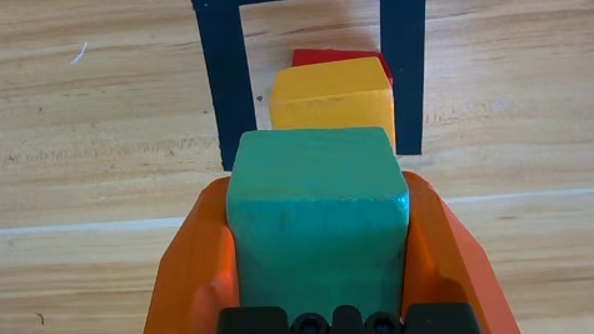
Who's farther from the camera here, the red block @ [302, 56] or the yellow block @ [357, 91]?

the red block

